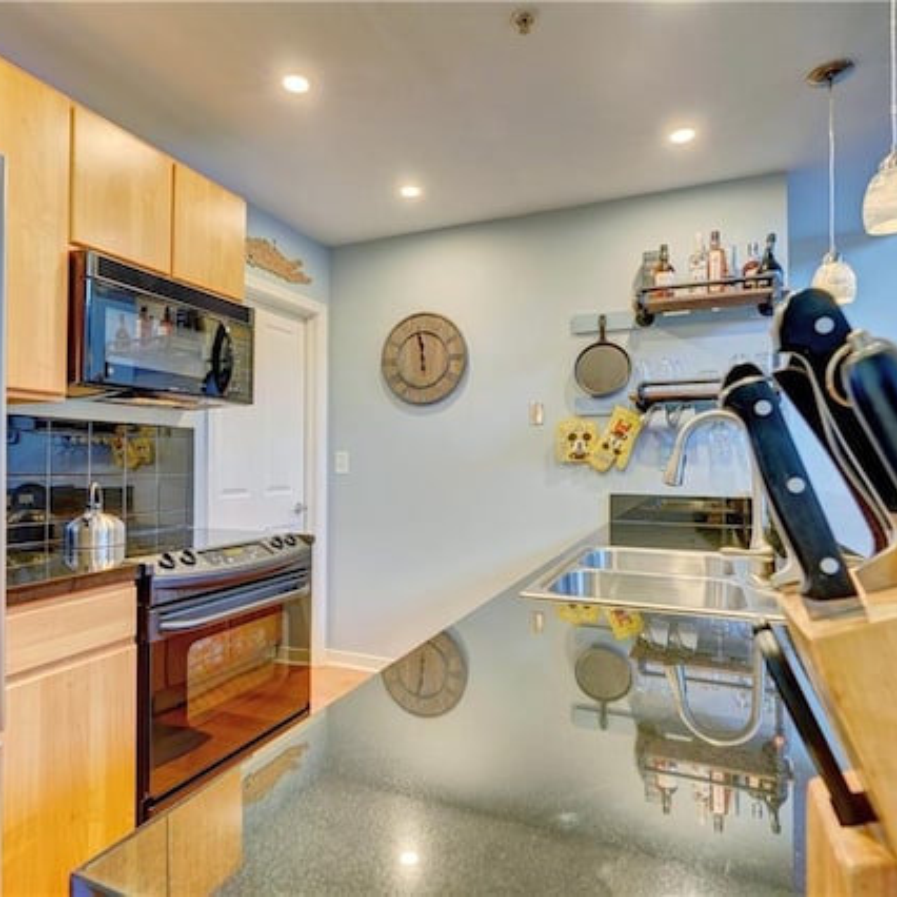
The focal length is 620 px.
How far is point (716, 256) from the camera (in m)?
2.551
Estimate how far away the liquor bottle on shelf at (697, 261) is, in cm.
261.7
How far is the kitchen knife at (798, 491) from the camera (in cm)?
44.9
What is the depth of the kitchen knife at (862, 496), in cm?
45.5
